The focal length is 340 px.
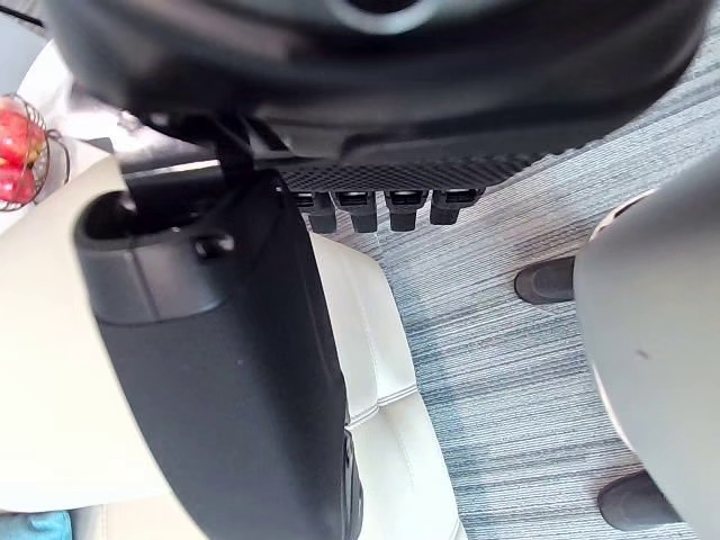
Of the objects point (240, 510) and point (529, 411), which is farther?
point (529, 411)

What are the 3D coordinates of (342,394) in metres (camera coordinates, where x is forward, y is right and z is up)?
(0.075, -0.005, -0.026)

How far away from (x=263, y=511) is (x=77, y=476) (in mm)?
331

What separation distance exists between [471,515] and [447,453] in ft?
0.34

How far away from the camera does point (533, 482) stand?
54.7 centimetres

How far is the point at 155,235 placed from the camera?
1.60 inches

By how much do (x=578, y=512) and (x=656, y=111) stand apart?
622 mm

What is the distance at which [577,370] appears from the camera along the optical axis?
531 mm

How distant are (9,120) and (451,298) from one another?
86.1 centimetres

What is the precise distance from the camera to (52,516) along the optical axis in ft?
1.12

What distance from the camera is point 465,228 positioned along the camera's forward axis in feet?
2.00

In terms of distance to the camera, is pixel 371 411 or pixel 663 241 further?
pixel 371 411

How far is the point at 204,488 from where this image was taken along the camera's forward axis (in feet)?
0.20

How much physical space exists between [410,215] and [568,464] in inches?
23.45

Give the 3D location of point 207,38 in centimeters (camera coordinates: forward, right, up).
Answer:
(3.8, -1.8, 2.7)

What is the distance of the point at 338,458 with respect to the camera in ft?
0.22

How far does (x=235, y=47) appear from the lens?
3.9 cm

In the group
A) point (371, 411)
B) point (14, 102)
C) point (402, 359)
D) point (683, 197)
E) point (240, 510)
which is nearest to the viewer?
point (240, 510)

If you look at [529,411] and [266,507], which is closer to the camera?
[266,507]

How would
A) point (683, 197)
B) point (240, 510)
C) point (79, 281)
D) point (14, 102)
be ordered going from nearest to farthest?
point (240, 510), point (683, 197), point (79, 281), point (14, 102)

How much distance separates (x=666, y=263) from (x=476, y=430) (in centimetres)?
52.5

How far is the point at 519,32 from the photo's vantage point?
4.0 centimetres

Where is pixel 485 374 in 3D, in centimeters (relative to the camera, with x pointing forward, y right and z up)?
(58.4, 20.5, -17.0)
